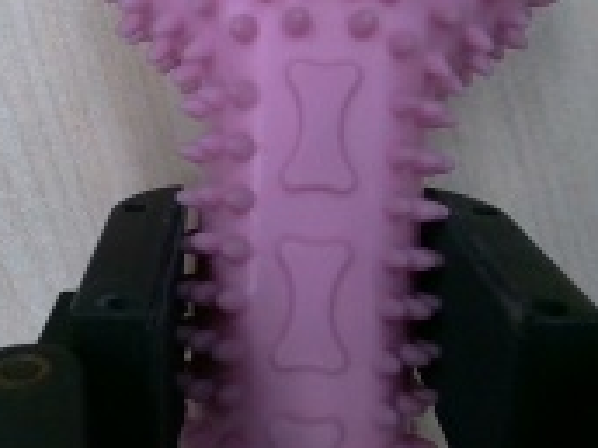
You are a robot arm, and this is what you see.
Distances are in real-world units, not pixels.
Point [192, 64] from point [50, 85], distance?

That's roughly 4.7 centimetres.

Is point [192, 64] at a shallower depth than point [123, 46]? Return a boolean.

true

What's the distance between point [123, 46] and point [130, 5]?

3.9 centimetres

